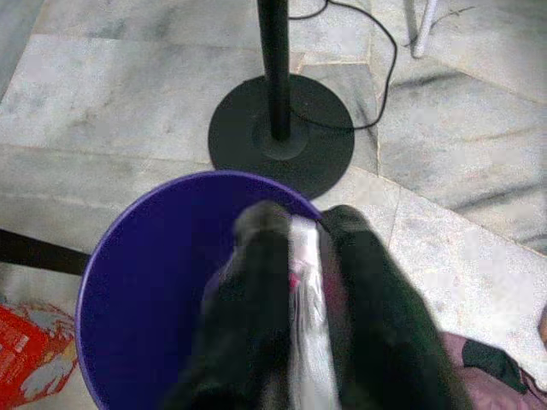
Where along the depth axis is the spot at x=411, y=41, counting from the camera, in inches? approx. 28.5in
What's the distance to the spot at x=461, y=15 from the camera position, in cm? approx. 72.3cm
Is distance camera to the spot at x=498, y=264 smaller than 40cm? no
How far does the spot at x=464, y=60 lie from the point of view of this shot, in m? approx. 0.693m
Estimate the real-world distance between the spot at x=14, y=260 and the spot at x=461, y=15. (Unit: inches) approx. 35.4in
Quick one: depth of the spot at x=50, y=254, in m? approx. 0.484m
